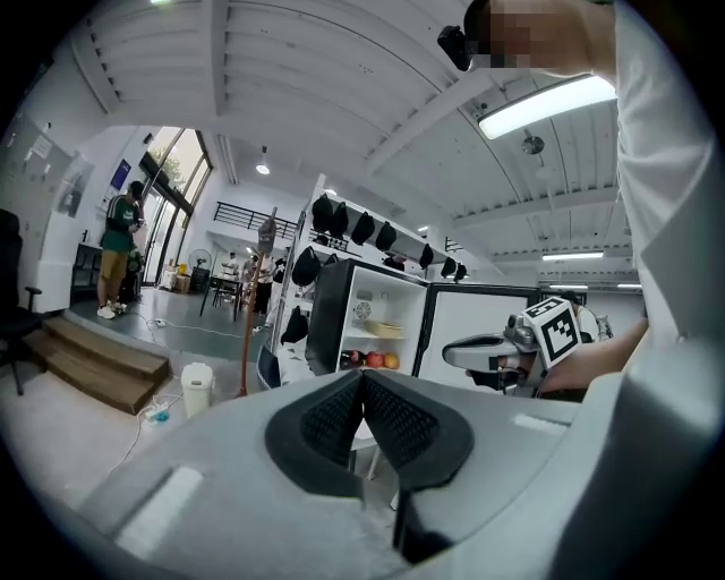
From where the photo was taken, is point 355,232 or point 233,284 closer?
point 355,232

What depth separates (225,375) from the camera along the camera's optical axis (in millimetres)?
1231

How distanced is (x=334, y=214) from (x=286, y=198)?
20.163 feet

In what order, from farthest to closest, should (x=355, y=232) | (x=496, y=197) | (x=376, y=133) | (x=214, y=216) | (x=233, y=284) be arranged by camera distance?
(x=214, y=216)
(x=233, y=284)
(x=496, y=197)
(x=376, y=133)
(x=355, y=232)

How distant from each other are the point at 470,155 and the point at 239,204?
692.1cm

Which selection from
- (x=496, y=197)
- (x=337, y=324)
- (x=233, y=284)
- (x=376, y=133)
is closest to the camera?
(x=337, y=324)

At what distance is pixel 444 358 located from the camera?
0.739ft

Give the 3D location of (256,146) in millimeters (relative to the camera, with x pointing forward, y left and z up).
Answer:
(3433, 2868, 3794)

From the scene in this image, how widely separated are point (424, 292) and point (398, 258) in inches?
71.61

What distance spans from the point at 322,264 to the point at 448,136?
72.80 inches

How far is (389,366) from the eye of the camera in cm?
74.9

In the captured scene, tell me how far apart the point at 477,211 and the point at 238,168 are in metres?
6.93

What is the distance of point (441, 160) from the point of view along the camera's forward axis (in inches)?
66.53

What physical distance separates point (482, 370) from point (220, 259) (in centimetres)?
687.8

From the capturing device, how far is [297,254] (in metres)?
1.09

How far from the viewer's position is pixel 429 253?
1701mm

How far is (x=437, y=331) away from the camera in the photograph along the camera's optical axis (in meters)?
0.66

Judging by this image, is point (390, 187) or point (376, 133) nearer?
point (376, 133)

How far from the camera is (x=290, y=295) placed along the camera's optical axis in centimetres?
107.8

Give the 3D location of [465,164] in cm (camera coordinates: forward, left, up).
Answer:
(164.5, -125.8, 148.3)

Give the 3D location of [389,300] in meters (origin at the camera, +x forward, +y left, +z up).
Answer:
(0.905, -0.145, -0.080)

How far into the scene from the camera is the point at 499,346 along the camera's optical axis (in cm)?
19.2

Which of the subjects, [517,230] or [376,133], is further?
[517,230]
